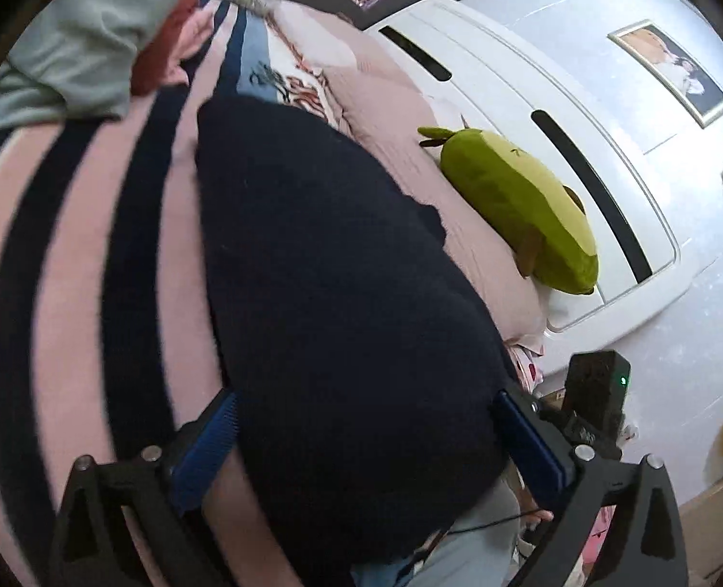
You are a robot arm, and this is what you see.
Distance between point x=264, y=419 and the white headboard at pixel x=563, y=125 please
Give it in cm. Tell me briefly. It comes to 91.6 cm.
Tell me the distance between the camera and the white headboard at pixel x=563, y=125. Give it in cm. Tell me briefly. I'd say 57.1 cm.
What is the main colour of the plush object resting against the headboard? Green
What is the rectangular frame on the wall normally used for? Displaying a picture
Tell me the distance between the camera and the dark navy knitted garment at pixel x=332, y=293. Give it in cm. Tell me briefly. Depth: 13.1 cm.
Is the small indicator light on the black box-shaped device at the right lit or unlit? The indicator light is lit.
